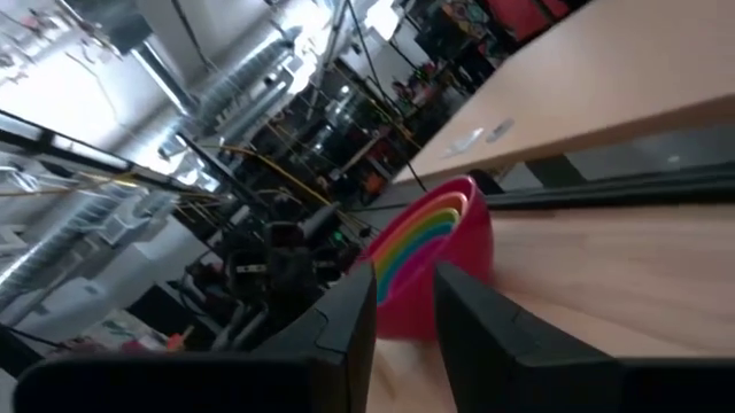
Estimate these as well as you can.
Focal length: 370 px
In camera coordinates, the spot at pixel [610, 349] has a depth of 274 millimeters.
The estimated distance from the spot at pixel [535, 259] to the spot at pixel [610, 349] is 163 millimeters.
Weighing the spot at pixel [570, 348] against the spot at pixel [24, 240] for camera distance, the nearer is the spot at pixel [570, 348].
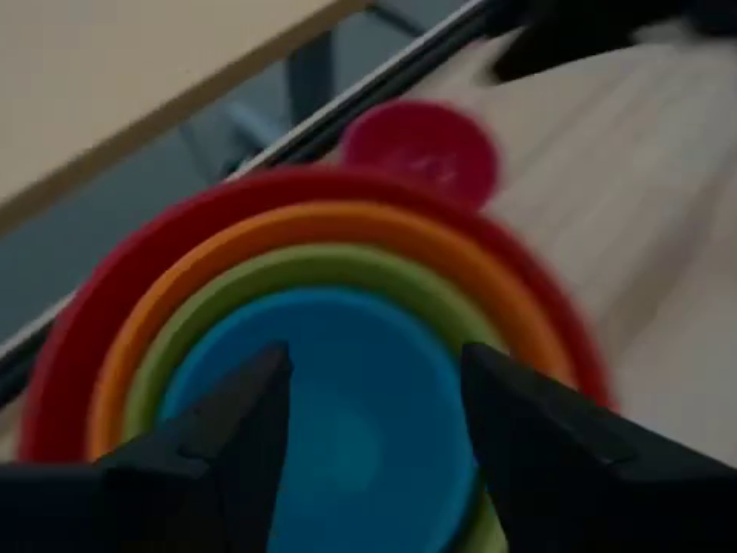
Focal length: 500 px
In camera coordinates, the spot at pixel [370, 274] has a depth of 284 millimeters.
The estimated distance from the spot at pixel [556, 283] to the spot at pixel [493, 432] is 181 millimeters.
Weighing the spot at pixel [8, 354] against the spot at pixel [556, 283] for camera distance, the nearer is the spot at pixel [556, 283].
